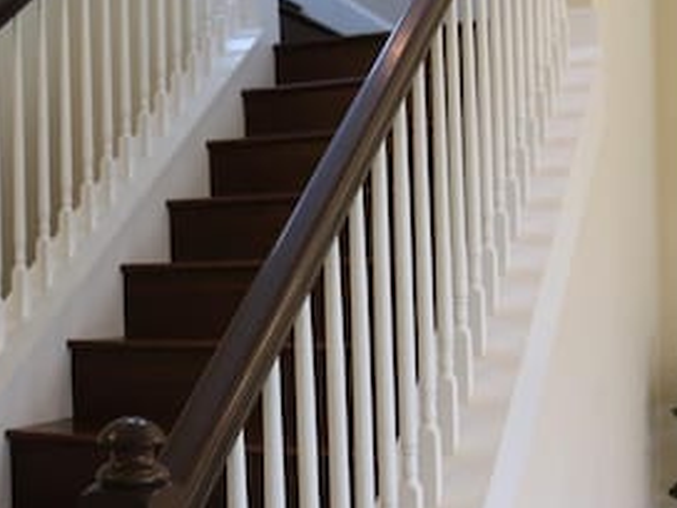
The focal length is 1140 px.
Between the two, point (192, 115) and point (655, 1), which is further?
point (655, 1)

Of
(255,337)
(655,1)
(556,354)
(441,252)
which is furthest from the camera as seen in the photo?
(655,1)

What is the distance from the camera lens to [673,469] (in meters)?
4.06

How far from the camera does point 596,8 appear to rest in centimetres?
300

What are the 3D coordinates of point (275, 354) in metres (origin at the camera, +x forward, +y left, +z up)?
(1.36, 0.08, -0.12)

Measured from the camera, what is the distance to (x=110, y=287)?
2932 mm

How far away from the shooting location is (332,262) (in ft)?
5.18

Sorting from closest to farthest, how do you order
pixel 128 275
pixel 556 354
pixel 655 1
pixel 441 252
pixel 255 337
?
pixel 255 337
pixel 441 252
pixel 556 354
pixel 128 275
pixel 655 1

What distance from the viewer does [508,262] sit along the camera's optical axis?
2.35 metres

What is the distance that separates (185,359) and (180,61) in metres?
1.16

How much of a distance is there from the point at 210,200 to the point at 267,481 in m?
1.84

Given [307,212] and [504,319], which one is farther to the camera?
[504,319]

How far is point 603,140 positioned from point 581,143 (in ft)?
1.17

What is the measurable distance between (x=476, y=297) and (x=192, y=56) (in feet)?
5.42

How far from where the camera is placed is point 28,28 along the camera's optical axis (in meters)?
3.15

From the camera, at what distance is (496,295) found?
2.26 m

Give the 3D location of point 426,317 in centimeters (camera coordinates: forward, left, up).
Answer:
(188, -14, -10)

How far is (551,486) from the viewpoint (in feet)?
8.09

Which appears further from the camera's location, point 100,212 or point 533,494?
point 100,212

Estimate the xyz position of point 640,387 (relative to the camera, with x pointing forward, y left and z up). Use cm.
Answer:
(366, -91, -41)

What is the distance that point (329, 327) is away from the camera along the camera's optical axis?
1558mm

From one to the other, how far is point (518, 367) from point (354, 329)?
0.58 m

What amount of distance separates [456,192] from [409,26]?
1.06 ft
